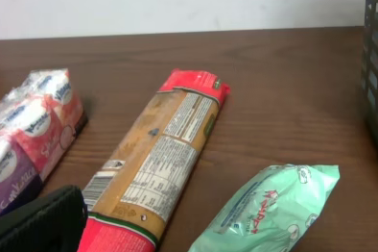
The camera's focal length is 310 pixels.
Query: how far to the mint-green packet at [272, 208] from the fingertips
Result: ~143 mm
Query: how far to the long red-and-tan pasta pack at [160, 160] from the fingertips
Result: ~214 mm
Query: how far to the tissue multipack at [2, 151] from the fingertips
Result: ~266 mm
